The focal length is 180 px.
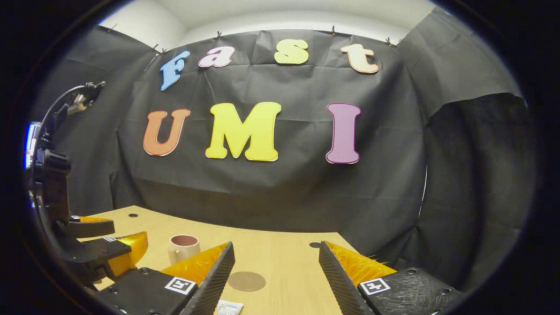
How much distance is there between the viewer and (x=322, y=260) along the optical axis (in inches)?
4.82

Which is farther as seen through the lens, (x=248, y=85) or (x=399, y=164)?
(x=248, y=85)

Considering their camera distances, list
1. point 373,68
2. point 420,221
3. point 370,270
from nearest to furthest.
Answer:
point 370,270, point 420,221, point 373,68

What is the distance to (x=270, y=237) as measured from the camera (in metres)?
0.60

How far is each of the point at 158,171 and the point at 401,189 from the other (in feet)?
4.07

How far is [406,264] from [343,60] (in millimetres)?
1341

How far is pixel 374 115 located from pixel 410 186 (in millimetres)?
427

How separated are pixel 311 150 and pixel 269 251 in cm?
48.8

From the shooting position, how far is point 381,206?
2.136 feet

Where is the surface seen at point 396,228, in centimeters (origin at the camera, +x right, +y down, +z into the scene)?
(56.5, 37.5, 61.8)

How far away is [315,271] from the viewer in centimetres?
37.0

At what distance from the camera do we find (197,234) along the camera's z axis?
54.0 cm

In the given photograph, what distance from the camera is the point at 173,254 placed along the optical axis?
0.27 meters

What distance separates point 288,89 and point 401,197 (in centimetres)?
81.9

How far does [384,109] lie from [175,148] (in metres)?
1.09

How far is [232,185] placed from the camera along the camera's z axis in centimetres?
73.4

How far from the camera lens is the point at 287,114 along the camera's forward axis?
2.583 feet

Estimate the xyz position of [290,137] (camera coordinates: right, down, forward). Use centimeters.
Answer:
(4.9, -10.4, 76.4)

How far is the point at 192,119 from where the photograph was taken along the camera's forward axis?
824 millimetres

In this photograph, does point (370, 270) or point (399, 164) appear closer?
point (370, 270)

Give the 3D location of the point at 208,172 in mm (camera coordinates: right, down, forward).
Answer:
(-335, 76, 753)

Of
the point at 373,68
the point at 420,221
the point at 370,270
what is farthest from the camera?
the point at 373,68

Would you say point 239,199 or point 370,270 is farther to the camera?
point 239,199
